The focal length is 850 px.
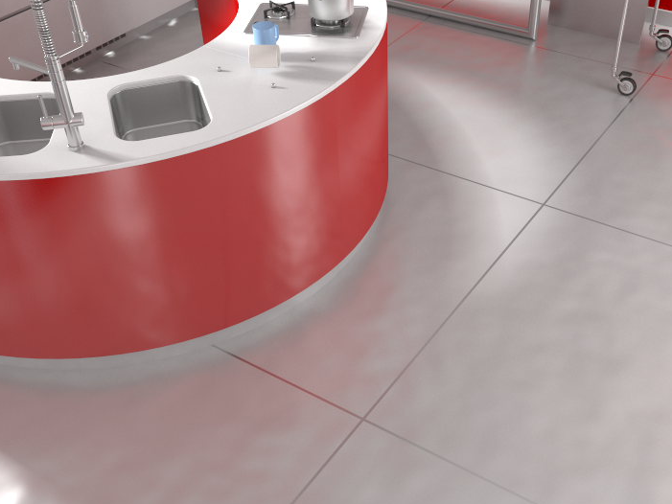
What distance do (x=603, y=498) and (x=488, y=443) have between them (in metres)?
0.40

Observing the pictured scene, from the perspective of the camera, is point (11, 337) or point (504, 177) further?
point (504, 177)

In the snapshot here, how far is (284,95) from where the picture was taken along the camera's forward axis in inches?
115

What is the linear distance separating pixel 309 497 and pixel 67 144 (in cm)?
135

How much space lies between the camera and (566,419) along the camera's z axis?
9.42 feet

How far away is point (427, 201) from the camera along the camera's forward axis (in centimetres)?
392

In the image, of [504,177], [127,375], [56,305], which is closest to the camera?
[56,305]

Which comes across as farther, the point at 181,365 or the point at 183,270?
the point at 181,365

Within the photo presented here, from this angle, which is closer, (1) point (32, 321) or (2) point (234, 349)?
(1) point (32, 321)

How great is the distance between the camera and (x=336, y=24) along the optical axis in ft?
10.9

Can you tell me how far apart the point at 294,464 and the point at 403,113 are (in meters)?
2.35

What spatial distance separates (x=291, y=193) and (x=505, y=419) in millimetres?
1084

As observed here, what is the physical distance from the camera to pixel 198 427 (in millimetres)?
2922

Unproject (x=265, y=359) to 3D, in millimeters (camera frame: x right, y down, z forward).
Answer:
(-263, 402, 3165)

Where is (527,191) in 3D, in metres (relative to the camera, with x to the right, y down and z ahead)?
(0.90, -0.28, 3.95)

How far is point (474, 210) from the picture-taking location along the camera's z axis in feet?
12.6

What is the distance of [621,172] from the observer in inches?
159

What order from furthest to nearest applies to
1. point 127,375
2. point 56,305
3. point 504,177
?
point 504,177, point 127,375, point 56,305

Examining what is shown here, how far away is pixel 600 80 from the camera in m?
4.77

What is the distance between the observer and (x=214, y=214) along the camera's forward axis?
2864mm

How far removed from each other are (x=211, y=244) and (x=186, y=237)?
0.10 m

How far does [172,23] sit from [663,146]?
10.5ft

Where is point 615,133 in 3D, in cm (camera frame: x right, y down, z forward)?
(143, -61, 432)
